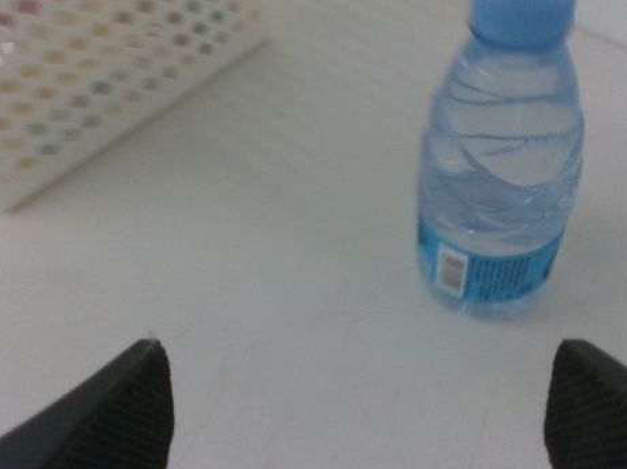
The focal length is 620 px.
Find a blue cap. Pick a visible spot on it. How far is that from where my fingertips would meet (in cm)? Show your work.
Where the fingertips would meet: pixel (356, 393), depth ≈ 11.9 cm
Blue cap: pixel (523, 4), depth ≈ 18.6 cm
Ahead = object depth − fingertip depth = 18.6 − 11.9 = 6.7 cm
Right of the fingertips ≈ 5.4 cm
Down from the fingertips ≈ -9.8 cm
Total distance = √(ahead² + right² + down²) = √(6.7² + 5.4² + (-9.8)²) = 13.0 cm
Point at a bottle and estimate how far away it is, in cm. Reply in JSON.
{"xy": [481, 145], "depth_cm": 22.6}
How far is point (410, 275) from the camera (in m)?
0.322
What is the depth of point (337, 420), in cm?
27.8
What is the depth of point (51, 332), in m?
0.319
